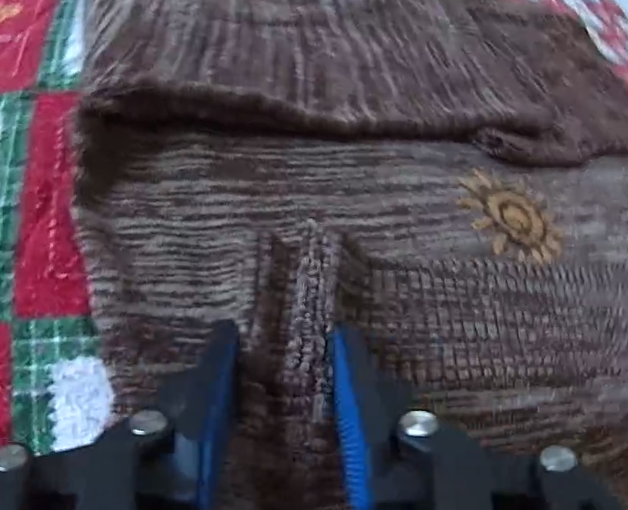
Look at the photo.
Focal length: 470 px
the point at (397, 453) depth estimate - 8 centimetres.
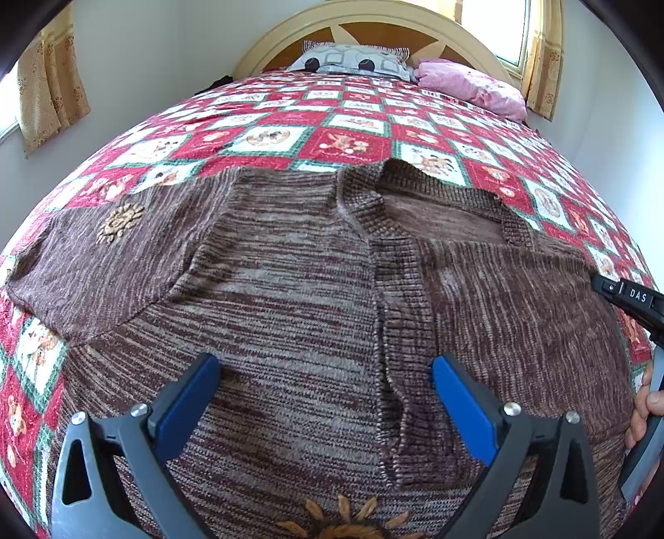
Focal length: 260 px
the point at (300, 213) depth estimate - 17 centimetres.
